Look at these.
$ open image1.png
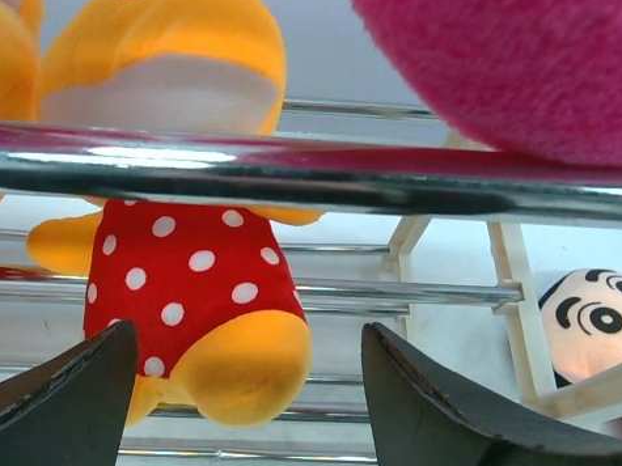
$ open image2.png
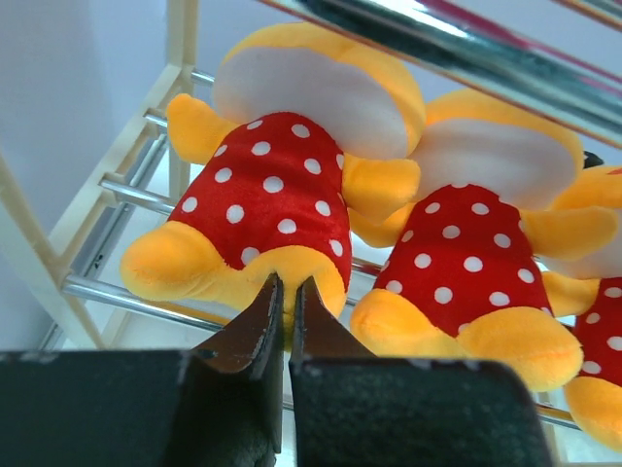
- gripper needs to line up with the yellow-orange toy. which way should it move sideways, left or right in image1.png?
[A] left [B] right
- [A] left
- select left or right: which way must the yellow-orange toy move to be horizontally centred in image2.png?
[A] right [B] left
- [B] left
